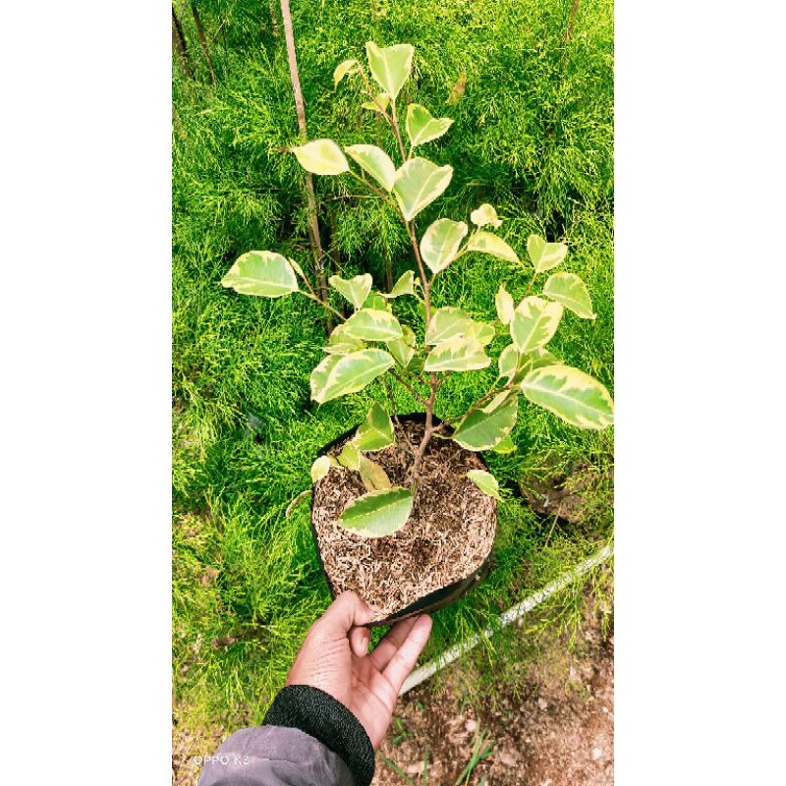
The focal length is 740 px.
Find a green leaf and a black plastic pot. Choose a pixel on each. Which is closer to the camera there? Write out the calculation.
Green leaf: pixel (570, 396), depth ≈ 49.5 cm
Black plastic pot: pixel (435, 595), depth ≈ 64.5 cm
Comparison: 49.5 < 64.5
Closer: green leaf
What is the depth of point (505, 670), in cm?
80.8
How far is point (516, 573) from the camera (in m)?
0.804
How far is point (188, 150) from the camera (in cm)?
77.5
